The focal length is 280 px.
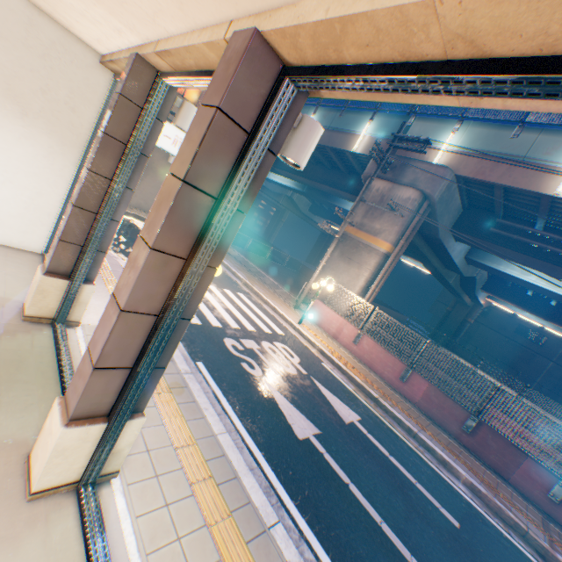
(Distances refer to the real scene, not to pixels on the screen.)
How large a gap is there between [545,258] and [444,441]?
10362 mm

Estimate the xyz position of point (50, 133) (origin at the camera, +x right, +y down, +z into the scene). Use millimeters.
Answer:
(-4624, -2950, 5637)

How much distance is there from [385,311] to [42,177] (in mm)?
35935

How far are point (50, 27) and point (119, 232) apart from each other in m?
7.61

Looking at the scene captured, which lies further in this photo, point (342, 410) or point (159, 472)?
point (342, 410)

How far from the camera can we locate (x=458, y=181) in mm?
13742

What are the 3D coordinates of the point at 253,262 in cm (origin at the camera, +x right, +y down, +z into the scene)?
(-196, -128, 1991)

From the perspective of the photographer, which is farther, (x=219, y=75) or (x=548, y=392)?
(x=548, y=392)

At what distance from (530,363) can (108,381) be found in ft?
177

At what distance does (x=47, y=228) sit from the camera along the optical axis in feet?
20.7

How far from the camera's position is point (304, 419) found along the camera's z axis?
626 centimetres

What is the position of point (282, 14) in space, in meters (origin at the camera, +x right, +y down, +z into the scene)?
(0.01, -1.69, 1.79)

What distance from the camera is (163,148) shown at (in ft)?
52.3

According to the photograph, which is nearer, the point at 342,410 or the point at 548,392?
the point at 342,410

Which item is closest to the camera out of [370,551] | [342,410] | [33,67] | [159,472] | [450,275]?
[159,472]

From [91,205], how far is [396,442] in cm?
872

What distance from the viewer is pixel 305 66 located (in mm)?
2004

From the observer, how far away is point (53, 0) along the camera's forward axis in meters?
4.05

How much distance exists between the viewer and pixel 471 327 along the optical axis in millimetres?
45719

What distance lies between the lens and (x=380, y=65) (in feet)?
5.15

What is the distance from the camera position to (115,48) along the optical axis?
465 centimetres

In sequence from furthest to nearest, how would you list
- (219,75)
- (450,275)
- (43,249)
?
(450,275)
(43,249)
(219,75)

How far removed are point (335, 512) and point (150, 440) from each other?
306 centimetres
